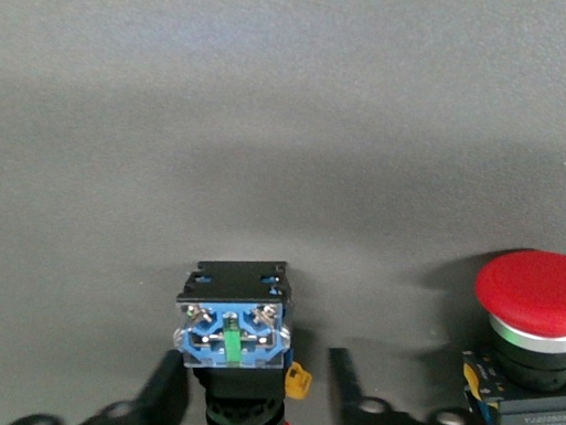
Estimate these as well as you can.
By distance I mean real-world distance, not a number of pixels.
dist pixel (323, 80) to pixel (329, 252) = 2 inches
line length pixel (490, 117) to pixel (180, 304) = 4 inches
range to pixel (323, 80) = 5 inches
depth of pixel (490, 117) = 5 inches
viewer distance to pixel (339, 156) = 5 inches
